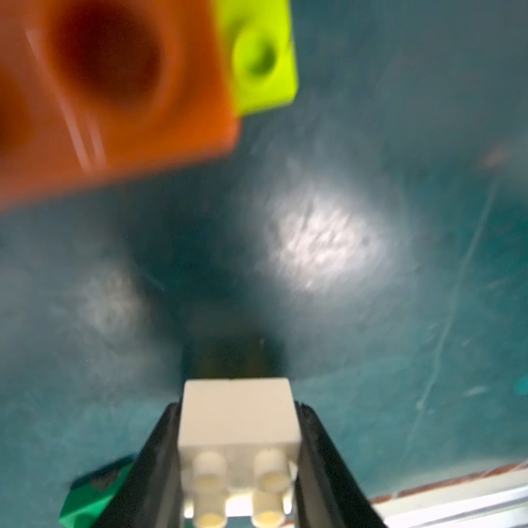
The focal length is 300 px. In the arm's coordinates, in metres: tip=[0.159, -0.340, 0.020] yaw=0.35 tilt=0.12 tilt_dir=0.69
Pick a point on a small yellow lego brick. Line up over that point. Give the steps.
Small yellow lego brick: pixel (255, 23)
Going straight down, the gripper lands at: (240, 424)
Offset right in the picture ~ 0.004 m
Offset up in the picture ~ 0.101 m
Picture right, in the arm's axes = (cos(yaw), sin(yaw)) = (cos(0.35), sin(0.35)) = (0.939, 0.343)
Picture up, in the arm's axes = (-sin(yaw), cos(yaw)) = (-0.343, 0.939)
Move = offset right * picture right + offset up * picture up = 0.004 * (0.939, 0.343) + 0.101 * (-0.343, 0.939) = (-0.031, 0.096) m
New position = tip + move = (0.159, -0.340) + (-0.031, 0.096) = (0.128, -0.244) m
Distance to move = sqrt((-0.031)**2 + 0.096**2) = 0.101 m
Lined up before the move (within 0.02 m)? 0.101 >= 0.02, so no
